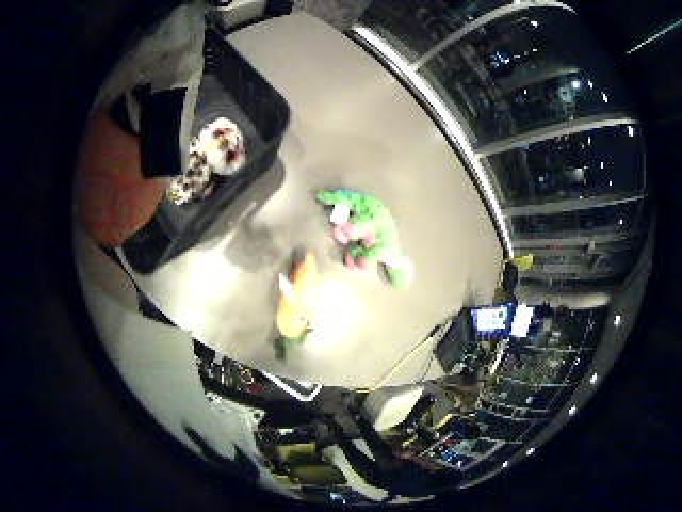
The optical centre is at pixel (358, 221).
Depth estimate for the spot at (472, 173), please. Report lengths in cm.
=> Approximately 176.3 centimeters.
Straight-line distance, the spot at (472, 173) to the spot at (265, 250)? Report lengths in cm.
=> ~227.3 centimeters
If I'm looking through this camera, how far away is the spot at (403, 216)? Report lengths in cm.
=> The spot at (403, 216) sits about 44.3 centimeters away.
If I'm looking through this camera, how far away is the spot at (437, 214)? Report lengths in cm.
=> Looks like 52.9 centimeters.
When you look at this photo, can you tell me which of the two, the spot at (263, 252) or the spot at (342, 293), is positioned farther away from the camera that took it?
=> The spot at (342, 293) is more distant.
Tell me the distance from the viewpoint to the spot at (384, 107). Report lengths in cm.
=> The depth is 44.4 centimeters.
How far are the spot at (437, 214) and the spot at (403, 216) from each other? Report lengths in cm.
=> Straight line: 17.2 centimeters.
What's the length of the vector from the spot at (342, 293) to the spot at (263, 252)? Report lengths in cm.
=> I get 18.8 centimeters.
